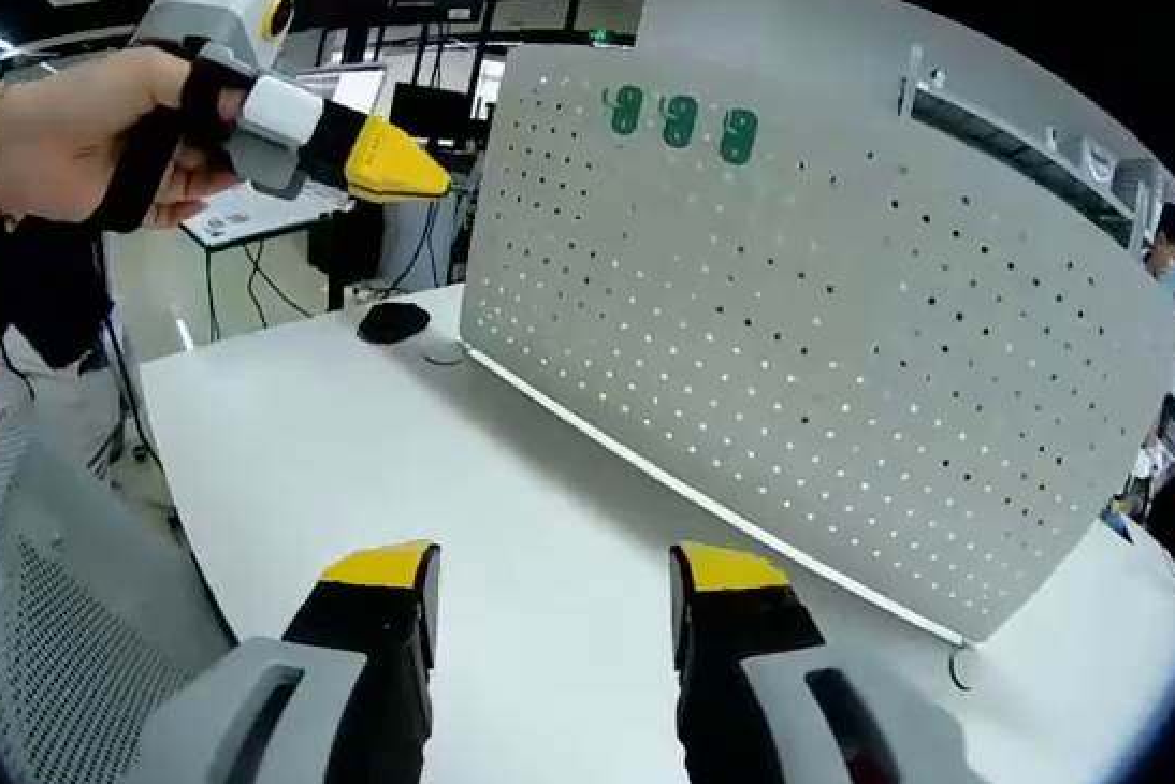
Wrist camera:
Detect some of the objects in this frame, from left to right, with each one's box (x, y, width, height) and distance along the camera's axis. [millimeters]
- white table: [180, 183, 170, 159], 576 mm
- black computer mouse: [357, 303, 73, 41], 561 mm
- black computer monitor: [391, 84, 86, 56], 2592 mm

